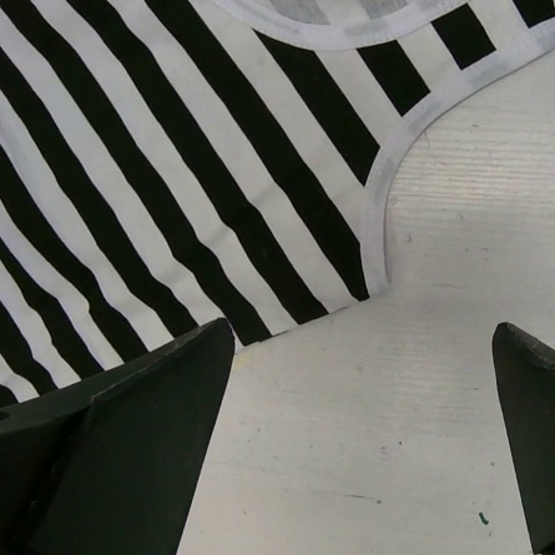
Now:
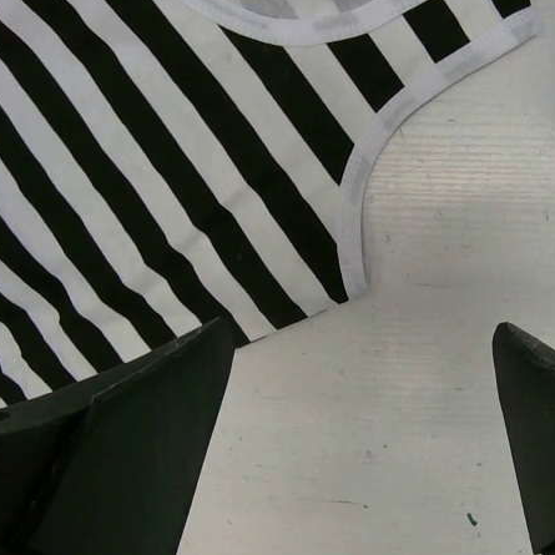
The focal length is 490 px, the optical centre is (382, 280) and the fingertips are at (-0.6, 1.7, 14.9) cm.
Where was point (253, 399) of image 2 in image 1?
[272, 392]
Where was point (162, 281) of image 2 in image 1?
[189, 274]
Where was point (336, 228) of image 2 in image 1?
[359, 228]
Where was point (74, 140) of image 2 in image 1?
[110, 136]
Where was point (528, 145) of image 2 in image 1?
[549, 151]
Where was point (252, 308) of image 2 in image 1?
[275, 303]
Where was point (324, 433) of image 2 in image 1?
[341, 428]
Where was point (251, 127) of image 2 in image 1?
[280, 128]
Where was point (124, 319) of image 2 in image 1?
[151, 311]
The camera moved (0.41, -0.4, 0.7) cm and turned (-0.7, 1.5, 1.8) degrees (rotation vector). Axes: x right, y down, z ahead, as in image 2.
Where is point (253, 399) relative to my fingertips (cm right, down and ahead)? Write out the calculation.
In image 1: (272, 392)
Lens distortion: small
Corrected for the turn = (272, 392) rotated by (0.7, -1.5, -1.8) degrees = (262, 390)
Parallax in x = 262 − 253 = 9 px, too small to triangulate
Estimated depth ≈ 29.0 cm
Right of the camera = (x − centre x) × depth / focal length = (253 − 382) × 29.0 / 490 = -7.6 cm
Down from the camera = (y − centre y) × depth / focal length = (399 − 280) × 29.0 / 490 = 7.0 cm
From the fingertips = (right, down, depth) − fingertips = (-7.6, 7.0, 29.0) − (-0.6, 1.7, 14.9) = (-7.0, 5.3, 14.1) cm
Is that point where the fingertips would close? no
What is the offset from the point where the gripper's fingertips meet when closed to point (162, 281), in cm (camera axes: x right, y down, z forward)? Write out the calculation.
In image 1: (189, 274)
Lens distortion: small
Corrected for the turn = (189, 274) rotated by (0.7, -1.5, -1.8) degrees = (174, 274)
Parallax in x = 174 − 162 = 12 px
Pixels from centre = 174 − 382 = -208 px
Depth = (focal length × move right − pixels from centre × move ahead) / parallax = (490 × 0.41 − (-208) × 0.7) / 12 = (200.9 − (-145.6)) / 12 = 346.5 / 12 = 28.9 cm
Right of the camera = (x − centre x) × depth / focal length = (162 − 382) × 28.9 / 490 = -13.0 cm
Down from the camera = (y − centre y) × depth / focal length = (281 − 280) × 28.9 / 490 = 0.1 cm
From the fingertips = (right, down, depth) − fingertips = (-13.0, 0.1, 28.9) − (-0.6, 1.7, 14.9) = (-12.4, -1.6, 14.0) cm
Is that point where the fingertips would close? no
